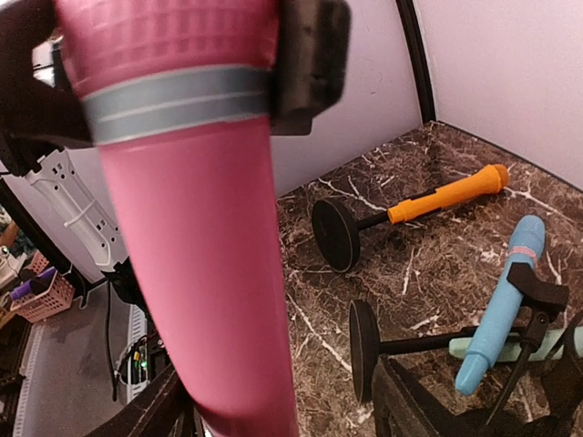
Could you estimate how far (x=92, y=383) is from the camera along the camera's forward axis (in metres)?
0.45

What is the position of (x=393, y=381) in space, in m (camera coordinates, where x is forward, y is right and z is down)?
(0.074, 0.030, 0.044)

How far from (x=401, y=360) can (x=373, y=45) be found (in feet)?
2.12

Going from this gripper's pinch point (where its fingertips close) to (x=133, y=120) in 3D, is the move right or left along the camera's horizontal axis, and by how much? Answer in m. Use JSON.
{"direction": "left", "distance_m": 0.023}

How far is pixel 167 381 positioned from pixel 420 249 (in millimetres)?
437

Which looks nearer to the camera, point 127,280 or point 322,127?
point 127,280

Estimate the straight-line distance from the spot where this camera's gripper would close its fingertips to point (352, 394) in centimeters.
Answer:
28.0

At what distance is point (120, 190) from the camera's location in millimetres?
49

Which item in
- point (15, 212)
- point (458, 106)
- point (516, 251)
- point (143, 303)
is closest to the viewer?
point (516, 251)

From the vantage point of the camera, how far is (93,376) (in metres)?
0.46

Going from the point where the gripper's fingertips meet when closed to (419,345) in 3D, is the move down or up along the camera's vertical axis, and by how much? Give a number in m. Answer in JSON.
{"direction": "down", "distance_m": 0.081}

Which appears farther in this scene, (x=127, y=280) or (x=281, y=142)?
(x=281, y=142)

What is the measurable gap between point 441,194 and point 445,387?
0.29 m

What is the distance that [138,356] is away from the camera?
18.25 inches

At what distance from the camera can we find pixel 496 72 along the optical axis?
0.47 m

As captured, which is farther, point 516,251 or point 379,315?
point 379,315

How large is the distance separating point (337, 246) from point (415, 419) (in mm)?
385

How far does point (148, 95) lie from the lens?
1.61 inches

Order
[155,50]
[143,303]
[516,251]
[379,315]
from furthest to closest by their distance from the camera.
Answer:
[143,303]
[379,315]
[516,251]
[155,50]

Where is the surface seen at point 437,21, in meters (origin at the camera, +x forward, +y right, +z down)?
(0.542, 0.346, -0.443)

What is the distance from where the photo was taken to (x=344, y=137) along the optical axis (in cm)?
71.9

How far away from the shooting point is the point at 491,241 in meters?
0.39

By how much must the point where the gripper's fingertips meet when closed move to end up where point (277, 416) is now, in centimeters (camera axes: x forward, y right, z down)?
(-2.0, -0.2, 0.2)

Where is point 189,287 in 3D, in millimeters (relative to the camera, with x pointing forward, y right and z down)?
(54, -17, 12)

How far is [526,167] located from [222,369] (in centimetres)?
64.1

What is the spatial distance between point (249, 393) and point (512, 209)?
0.52 metres

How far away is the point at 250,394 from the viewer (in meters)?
0.07
